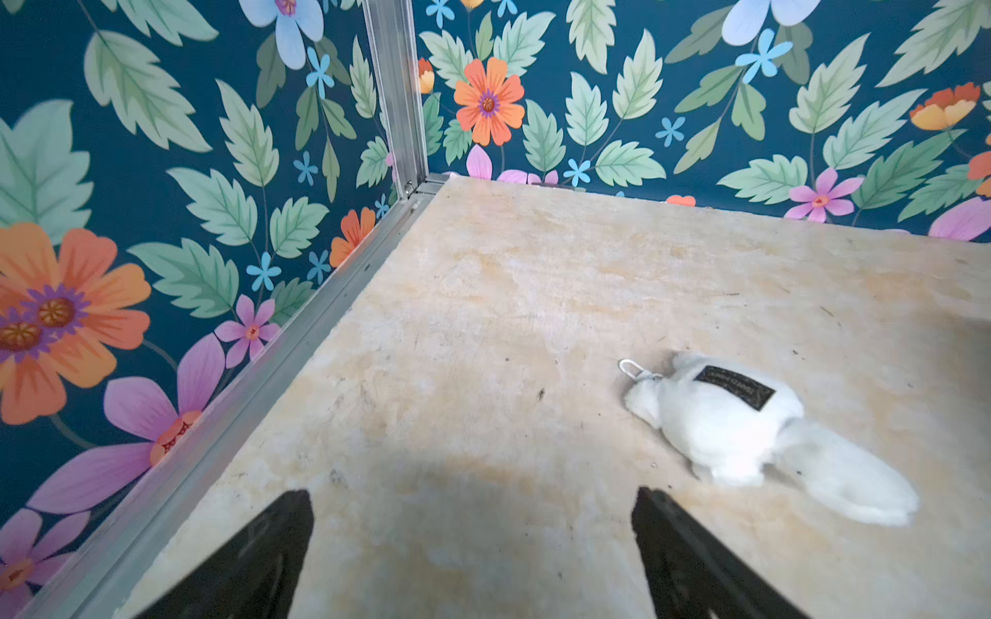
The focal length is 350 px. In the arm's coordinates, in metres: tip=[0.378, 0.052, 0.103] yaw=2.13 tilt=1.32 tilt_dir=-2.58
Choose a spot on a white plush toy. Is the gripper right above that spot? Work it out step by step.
White plush toy: at (728, 413)
Spot straight below the gripper: (484, 590)
Gap right in the picture ≈ 0.117 m
Gap up in the picture ≈ 0.054 m
Picture right, in the arm's axes = (cos(yaw), sin(yaw)) = (cos(2.13), sin(2.13)) = (-0.531, 0.848)
Picture up, in the arm's axes = (-sin(yaw), cos(yaw)) = (-0.848, -0.531)
Move = gap right × picture right + gap up × picture up = 0.117 × (-0.531, 0.848) + 0.054 × (-0.848, -0.531) = (-0.108, 0.071) m
Target = tip + move = (0.378, 0.052) + (-0.108, 0.071) = (0.270, 0.123) m
Length of the move = √((-0.108)² + 0.071²) = 0.129 m
Lined up (within 0.02 m)? 0.129 ≥ 0.02, so no
